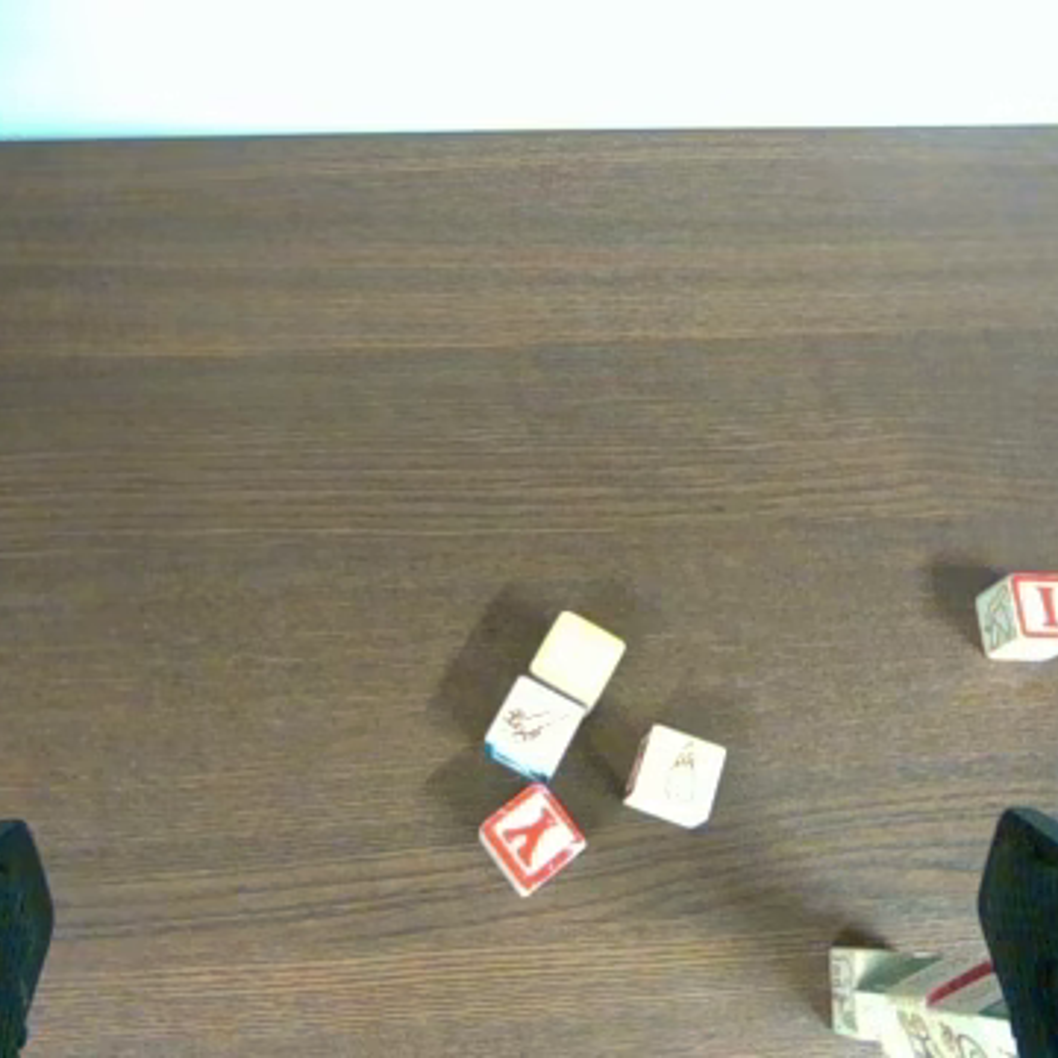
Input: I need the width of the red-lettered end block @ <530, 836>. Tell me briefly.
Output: Close to 33mm.
